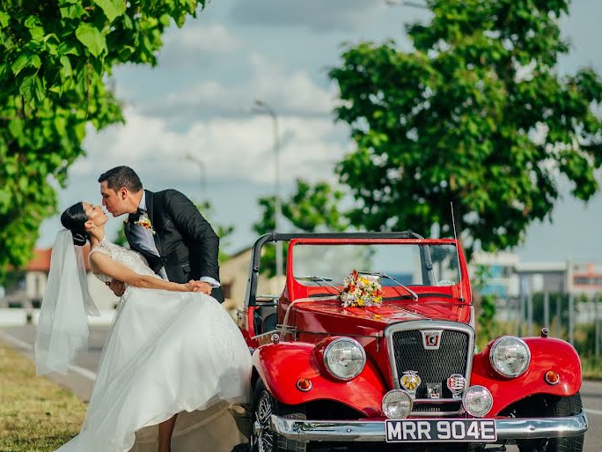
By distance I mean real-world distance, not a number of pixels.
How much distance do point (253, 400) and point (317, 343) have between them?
62cm

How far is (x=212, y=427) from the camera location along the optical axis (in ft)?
26.0

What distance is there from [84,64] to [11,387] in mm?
9968

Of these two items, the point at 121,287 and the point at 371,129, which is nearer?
the point at 121,287

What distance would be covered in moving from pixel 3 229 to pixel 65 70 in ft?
51.4

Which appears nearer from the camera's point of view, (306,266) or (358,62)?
(306,266)

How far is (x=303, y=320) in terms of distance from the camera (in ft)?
28.6

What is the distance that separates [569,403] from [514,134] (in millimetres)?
16345

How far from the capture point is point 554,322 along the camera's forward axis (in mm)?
25472

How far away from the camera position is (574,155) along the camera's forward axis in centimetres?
2380

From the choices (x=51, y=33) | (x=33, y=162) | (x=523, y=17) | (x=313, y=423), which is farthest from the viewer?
(x=523, y=17)

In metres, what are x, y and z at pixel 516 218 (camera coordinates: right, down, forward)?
(4.68, -0.17, 24.41)

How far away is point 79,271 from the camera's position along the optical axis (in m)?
8.18

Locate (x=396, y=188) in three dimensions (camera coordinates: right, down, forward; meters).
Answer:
(2.07, -0.82, 24.30)

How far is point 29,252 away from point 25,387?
40.1 feet

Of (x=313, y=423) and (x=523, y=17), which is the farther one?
(x=523, y=17)

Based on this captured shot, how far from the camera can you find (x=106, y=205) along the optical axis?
778 centimetres

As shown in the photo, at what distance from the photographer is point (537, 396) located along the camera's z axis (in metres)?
7.88

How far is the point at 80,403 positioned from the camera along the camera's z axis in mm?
14297

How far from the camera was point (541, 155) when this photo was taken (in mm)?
24099

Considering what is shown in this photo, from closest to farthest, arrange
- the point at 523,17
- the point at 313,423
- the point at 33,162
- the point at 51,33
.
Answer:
the point at 313,423, the point at 51,33, the point at 33,162, the point at 523,17

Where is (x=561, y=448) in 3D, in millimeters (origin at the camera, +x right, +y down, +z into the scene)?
(1798, 1540, 7755)

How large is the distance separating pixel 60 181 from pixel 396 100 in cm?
764
